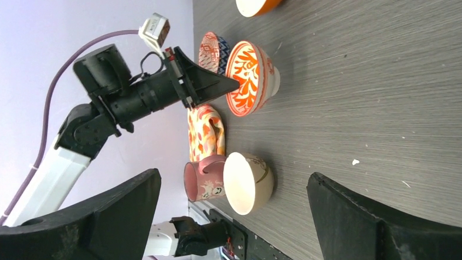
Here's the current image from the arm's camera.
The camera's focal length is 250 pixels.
Does the end effector need a leftward or rightward shift to align with the pink cup? Answer: left
From where this photo was taken, how far away is the pink cup (meters)? A rough figure will do. Number only. Answer: 0.51
